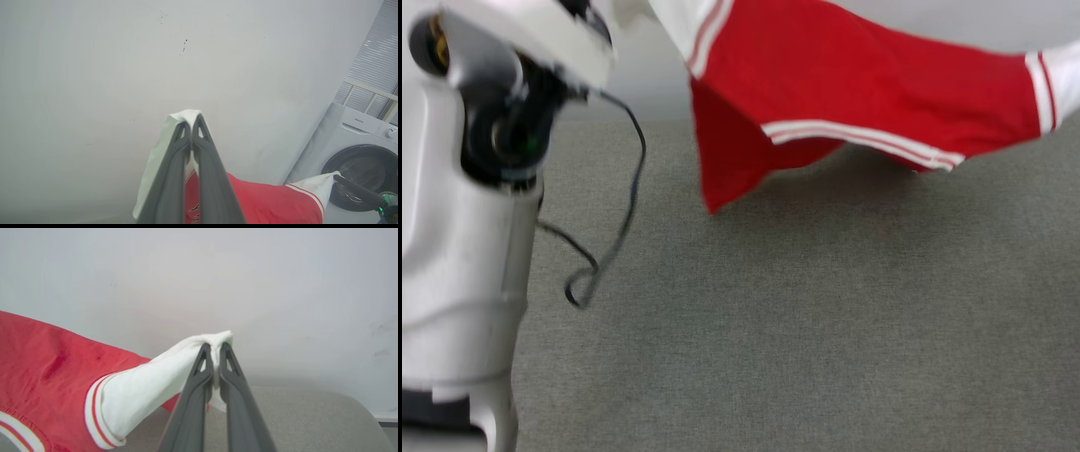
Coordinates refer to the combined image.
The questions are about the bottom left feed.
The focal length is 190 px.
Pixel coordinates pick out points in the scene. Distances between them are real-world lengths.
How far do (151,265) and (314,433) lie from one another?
1.755 feet

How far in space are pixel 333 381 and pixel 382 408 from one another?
0.216 meters

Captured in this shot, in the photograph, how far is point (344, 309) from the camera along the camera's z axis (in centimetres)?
42.9

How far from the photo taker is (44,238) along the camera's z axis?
530mm

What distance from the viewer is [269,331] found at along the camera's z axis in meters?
0.515

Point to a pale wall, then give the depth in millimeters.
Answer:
[275,261], 414 millimeters

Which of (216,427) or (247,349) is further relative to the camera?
(247,349)

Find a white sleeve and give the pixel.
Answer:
(143,388)

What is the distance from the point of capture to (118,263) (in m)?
0.517

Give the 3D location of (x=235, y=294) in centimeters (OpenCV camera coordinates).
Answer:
(9.6, -11.8, 48.3)

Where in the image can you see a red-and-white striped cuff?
(94,415)

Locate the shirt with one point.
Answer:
(30,354)

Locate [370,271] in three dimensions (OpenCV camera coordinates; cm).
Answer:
(38.0, -15.3, 37.1)

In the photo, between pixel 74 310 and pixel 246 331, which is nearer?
pixel 246 331

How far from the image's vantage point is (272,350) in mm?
547

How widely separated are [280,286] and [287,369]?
0.275 metres

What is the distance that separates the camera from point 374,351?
18.30 inches

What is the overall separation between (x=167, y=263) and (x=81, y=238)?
24.3 cm

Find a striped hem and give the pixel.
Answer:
(4,426)

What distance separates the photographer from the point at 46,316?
70.5 cm

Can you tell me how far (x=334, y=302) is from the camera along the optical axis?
427 mm

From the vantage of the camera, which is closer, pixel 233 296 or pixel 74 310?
pixel 233 296
